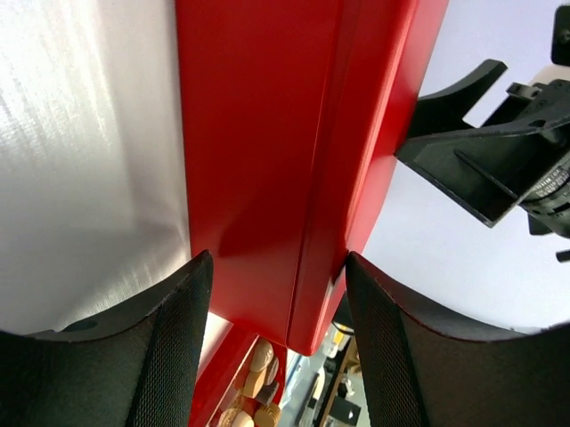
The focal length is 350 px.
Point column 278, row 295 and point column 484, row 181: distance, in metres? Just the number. 0.159
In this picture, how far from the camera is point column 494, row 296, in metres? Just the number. 0.851
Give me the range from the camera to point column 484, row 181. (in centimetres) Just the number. 22.3
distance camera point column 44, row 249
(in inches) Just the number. 3.6
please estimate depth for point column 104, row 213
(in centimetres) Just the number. 10.7
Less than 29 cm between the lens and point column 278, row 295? yep
